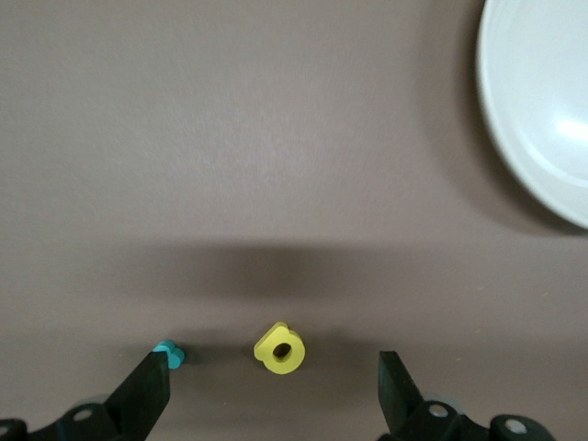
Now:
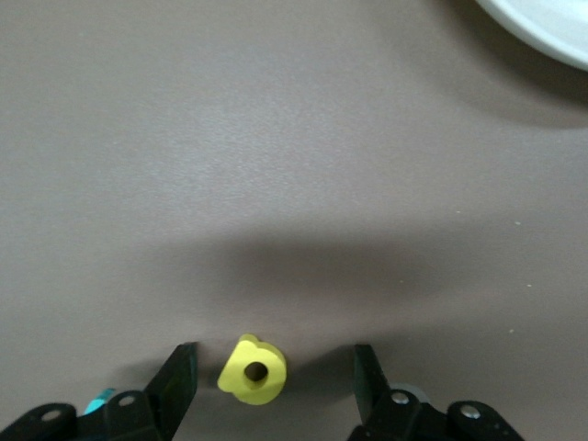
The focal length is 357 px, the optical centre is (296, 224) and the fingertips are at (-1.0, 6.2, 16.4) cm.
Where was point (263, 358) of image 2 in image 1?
[290, 341]
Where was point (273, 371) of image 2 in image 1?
[295, 351]
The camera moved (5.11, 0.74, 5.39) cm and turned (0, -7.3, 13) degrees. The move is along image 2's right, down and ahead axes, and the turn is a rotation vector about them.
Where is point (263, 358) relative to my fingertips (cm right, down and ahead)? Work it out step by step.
Same point in image 1: (290, 341)
Lens distortion: small
Corrected for the turn = (290, 341) rotated by (0, 7.3, -13) degrees = (362, 335)
Disparity in x = 362 - 263 = 99 px
Pixels from centre = 362 - 296 = 66 px
Depth = (focal length * move right - pixels from centre * move ahead) / disparity = (357 * 5.11 - 66 * 5.39) / 99 = (1824.27 - 355.74) / 99 = 1468.53 / 99 = 14.8 cm
Right of the camera = (x - centre x) * depth / focal length = (263 - 296) * 14.8 / 357 = -1.4 cm
Down from the camera = (y - centre y) * depth / focal length = (358 - 224) * 14.8 / 357 = 5.6 cm
From the fingertips = (right, down, depth) - fingertips = (-1.4, 5.6, 14.8) - (-1.0, 6.2, 16.4) = (-0.4, -0.6, -1.6) cm
Between the fingers? yes
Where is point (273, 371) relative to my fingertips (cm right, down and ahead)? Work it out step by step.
Same point in image 1: (295, 351)
Lens distortion: small
Corrected for the turn = (295, 351) rotated by (0, 7.3, -13) degrees = (369, 344)
Disparity in x = 369 - 273 = 96 px
Pixels from centre = 369 - 296 = 73 px
Depth = (focal length * move right - pixels from centre * move ahead) / disparity = (357 * 5.11 - 73 * 5.39) / 96 = (1824.27 - 393.47) / 96 = 1430.8 / 96 = 14.9 cm
Right of the camera = (x - centre x) * depth / focal length = (273 - 296) * 14.9 / 357 = -1.0 cm
Down from the camera = (y - centre y) * depth / focal length = (371 - 224) * 14.9 / 357 = 6.1 cm
From the fingertips = (right, down, depth) - fingertips = (-1.0, 6.1, 14.9) - (-1.0, 6.2, 16.4) = (0.0, -0.1, -1.5) cm
Between the fingers? yes
